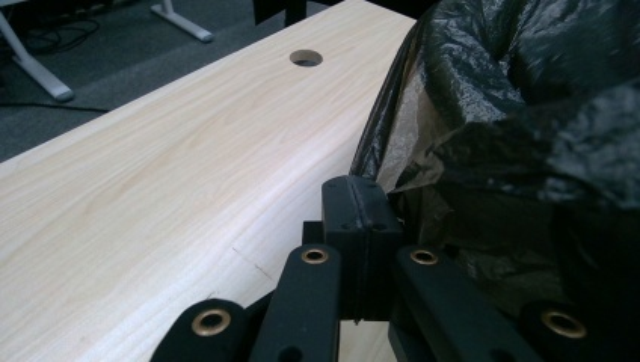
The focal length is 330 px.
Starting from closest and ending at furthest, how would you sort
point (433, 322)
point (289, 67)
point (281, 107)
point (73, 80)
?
point (433, 322), point (281, 107), point (289, 67), point (73, 80)

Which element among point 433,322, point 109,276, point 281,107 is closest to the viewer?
point 433,322

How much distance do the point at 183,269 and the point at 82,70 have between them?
1683 mm

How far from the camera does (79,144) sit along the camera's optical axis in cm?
34.5

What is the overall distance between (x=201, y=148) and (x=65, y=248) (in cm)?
15.0

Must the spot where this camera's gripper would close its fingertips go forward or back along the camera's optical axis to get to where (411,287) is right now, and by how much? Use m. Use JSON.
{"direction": "back", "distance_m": 0.047}

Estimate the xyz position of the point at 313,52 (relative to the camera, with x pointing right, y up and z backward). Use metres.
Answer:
(-0.008, 0.197, -0.500)

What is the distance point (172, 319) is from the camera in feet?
0.79

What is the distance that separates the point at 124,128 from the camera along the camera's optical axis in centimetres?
36.4

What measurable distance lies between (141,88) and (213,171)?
1359mm

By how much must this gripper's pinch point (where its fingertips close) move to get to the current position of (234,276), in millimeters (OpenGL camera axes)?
(-79, -72, -153)

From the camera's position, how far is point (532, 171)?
0.07 meters

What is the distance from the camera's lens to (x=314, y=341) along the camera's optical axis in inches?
2.01

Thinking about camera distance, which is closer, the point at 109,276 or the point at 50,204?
the point at 109,276

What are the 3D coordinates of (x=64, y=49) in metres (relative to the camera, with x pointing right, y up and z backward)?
(-1.257, 0.650, -1.601)

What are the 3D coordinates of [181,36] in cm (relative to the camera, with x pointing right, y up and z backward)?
(-73.2, 77.0, -174.3)

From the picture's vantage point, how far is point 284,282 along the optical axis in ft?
0.21

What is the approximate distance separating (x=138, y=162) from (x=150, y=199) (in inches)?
2.13

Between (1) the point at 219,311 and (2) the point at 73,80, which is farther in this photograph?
(2) the point at 73,80

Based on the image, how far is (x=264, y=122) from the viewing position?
15.27 inches

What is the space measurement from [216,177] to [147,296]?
0.413ft

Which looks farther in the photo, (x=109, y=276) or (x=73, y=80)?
(x=73, y=80)

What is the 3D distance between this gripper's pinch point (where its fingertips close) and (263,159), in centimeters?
25.0

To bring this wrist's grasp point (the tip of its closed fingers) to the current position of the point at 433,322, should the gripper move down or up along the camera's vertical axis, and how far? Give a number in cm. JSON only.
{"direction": "down", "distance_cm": 1.8}

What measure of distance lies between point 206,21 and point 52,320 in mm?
1973

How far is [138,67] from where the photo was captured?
153.8 centimetres

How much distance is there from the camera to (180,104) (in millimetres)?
398
